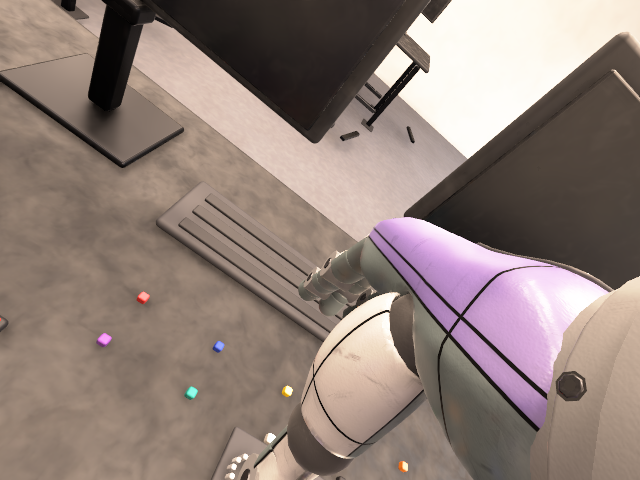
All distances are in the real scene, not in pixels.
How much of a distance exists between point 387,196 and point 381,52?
2.430 m

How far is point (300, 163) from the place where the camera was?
2326 mm

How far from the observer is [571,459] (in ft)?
0.141

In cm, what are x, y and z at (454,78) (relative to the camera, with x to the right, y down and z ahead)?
(176.5, -211.9, 456.3)

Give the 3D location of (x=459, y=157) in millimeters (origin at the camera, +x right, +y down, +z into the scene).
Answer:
(1961, -1159, 4886)

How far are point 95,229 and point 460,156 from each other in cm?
516.7

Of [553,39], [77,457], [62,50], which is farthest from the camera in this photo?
[553,39]

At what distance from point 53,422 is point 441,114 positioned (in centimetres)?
528.9

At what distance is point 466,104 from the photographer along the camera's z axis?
4704 mm

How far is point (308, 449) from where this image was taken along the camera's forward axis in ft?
0.322

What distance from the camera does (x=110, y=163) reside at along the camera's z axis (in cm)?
55.8

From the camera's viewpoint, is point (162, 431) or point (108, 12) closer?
point (162, 431)

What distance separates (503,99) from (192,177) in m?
5.026

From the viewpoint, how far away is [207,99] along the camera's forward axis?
2.118 metres

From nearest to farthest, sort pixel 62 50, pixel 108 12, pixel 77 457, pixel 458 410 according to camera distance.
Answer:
pixel 458 410 → pixel 77 457 → pixel 108 12 → pixel 62 50

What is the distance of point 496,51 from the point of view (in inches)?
168.38

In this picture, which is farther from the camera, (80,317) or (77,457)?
(80,317)

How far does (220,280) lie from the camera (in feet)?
1.817

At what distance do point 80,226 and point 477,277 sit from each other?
21.16 inches

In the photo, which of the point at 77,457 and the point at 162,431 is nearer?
the point at 77,457

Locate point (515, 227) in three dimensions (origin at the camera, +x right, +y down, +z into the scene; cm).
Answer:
(29.3, -1.9, 52.2)

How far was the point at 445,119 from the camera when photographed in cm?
488.4

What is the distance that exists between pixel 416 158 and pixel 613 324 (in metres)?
3.967
